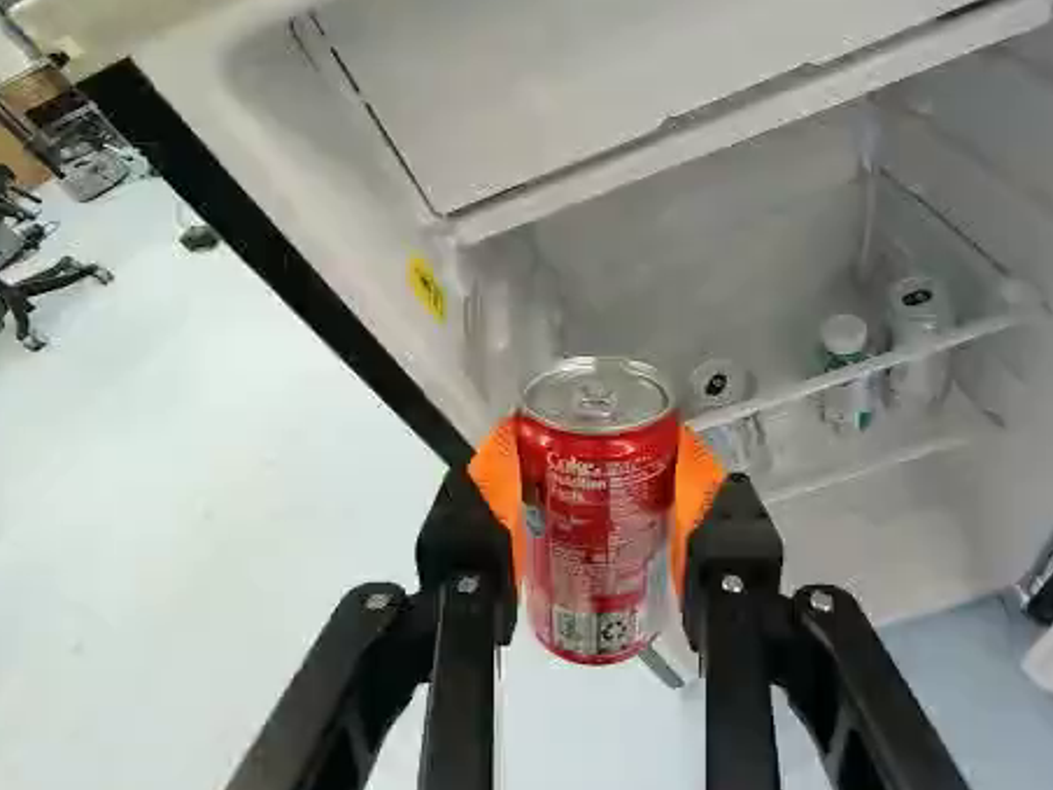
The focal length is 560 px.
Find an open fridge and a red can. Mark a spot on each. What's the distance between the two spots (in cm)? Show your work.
Open fridge: pixel (769, 171), depth ≈ 61.5 cm
Red can: pixel (599, 532), depth ≈ 17.9 cm
Offset in the image plane ≈ 32.1 cm
Depth offset = 61.5 - 17.9 = 43.6 cm
Straight-line distance = √(offset in the image plane² + depth offset²) = √(32.1² + 43.6²) = 54.1 cm
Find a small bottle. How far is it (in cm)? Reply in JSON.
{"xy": [844, 376], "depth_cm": 46.0}
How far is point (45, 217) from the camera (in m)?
3.510
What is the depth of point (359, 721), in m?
0.110
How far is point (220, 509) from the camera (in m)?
1.186
